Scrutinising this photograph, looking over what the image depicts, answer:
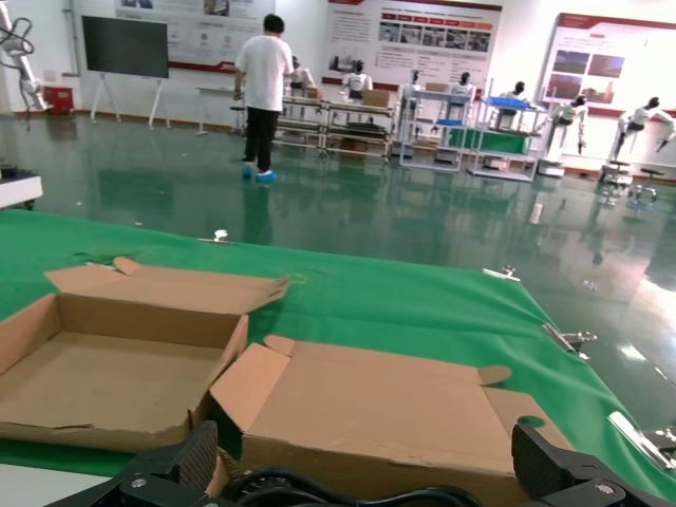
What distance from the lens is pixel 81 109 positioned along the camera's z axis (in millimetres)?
6545

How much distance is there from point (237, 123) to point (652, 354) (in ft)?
19.674

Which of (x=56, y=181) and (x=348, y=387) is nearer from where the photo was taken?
(x=348, y=387)

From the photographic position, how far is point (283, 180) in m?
4.700

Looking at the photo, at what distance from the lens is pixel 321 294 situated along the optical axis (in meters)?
0.702

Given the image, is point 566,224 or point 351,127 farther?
point 351,127

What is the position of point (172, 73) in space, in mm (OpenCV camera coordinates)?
(-2563, -2799, 6282)

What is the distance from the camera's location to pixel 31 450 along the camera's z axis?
13.87 inches

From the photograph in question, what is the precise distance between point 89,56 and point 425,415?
7.383m

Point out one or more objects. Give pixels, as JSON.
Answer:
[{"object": "cords", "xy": [318, 489]}]

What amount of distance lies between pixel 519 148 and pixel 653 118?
1.967m

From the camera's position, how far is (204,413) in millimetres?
366

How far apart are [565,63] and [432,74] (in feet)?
6.028

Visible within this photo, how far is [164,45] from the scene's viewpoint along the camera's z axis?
5.937m

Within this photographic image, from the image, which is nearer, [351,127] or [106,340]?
[106,340]

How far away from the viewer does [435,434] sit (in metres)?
0.379

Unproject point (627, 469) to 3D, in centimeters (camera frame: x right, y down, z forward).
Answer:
(28.5, 21.1, 40.5)

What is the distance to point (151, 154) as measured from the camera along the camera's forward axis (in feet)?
16.669
